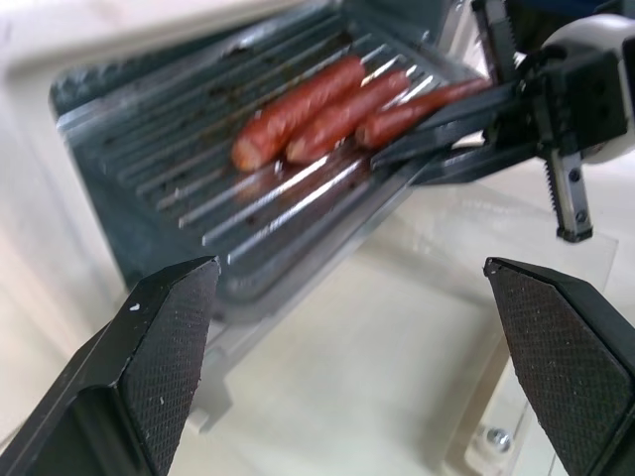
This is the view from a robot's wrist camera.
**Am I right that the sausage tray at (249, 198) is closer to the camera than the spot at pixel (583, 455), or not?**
no

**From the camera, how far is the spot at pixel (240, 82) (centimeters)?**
It's about 20.9 cm away.

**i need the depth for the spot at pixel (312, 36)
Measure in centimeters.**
Depth: 23.7 cm.

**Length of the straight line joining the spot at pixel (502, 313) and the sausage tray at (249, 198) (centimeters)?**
10.9 cm

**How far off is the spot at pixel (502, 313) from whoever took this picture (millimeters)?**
I'd say 97 mm.

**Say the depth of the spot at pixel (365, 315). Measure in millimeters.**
Roughly 244 mm from the viewpoint.

